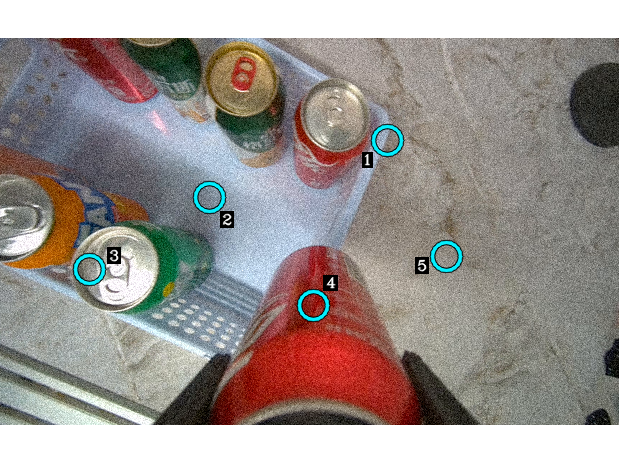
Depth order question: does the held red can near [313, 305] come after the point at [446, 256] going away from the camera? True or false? false
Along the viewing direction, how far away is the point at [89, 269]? 168 millimetres
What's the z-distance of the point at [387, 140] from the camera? 310 millimetres
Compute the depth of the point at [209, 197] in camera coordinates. 287 millimetres
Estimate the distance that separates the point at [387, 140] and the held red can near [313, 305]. 283 millimetres
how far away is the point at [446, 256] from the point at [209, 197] 306 millimetres
